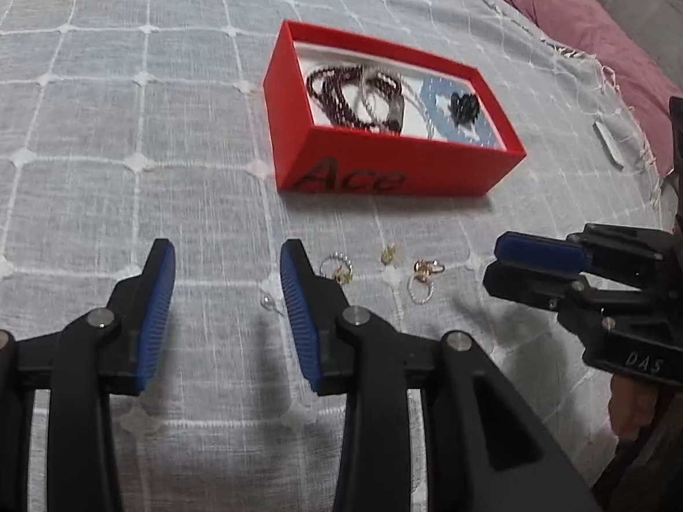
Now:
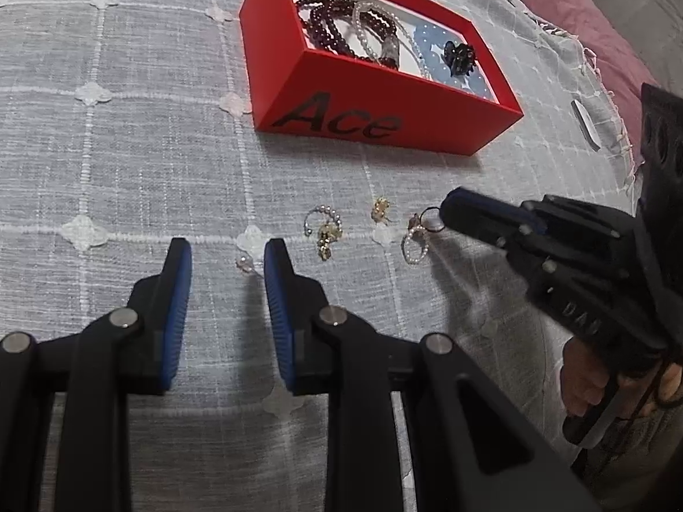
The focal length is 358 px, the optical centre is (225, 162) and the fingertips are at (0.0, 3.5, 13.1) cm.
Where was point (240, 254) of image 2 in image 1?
[264, 295]
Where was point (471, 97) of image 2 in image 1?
[472, 147]
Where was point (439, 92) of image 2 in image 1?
[440, 148]
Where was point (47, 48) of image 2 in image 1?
[96, 122]
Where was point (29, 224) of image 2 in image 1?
[89, 271]
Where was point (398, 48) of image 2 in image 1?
[403, 107]
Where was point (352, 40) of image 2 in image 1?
[359, 106]
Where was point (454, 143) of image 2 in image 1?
[462, 187]
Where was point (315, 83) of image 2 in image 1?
[323, 152]
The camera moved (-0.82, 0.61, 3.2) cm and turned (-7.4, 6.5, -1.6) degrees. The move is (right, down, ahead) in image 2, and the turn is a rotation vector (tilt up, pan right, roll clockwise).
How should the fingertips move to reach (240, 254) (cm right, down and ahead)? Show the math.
Match in image 1: (264, 295)
Lens distortion: small
Without the rotation = (264, 295) rotated by (7.4, -6.5, 1.6) degrees = (220, 244)
Shift in x = 220 - 240 = -20 px
Pixels from centre = 220 - 225 = -5 px
Depth = (focal length * move right - pixels from centre * move ahead) / shift = (358 * (-0.82) - (-5) * 3.2) / (-20) = (-293.56 - (-16)) / (-20) = -277.56 / (-20) = 13.9 cm
Right of the camera = (x - centre x) * depth / focal length = (240 - 225) * 13.9 / 358 = 0.6 cm
Down from the camera = (y - centre y) * depth / focal length = (254 - 162) * 13.9 / 358 = 3.6 cm
From the fingertips = (right, down, depth) - fingertips = (0.6, 3.6, 13.9) - (0.0, 3.5, 13.1) = (0.6, 0.1, 0.8) cm
Would the fingertips close on that exact spot? maybe
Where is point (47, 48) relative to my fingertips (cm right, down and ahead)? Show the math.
Match in image 1: (96, 122)
Lens distortion: too large to triangulate
Depth by eye ~ 16.8 cm
Right of the camera ~ -9.6 cm
Down from the camera ~ -6.1 cm
From the fingertips = (right, down, depth) - fingertips = (-9.6, -6.1, 16.8) - (0.0, 3.5, 13.1) = (-9.6, -9.6, 3.7) cm
Would the fingertips close on that exact spot? no
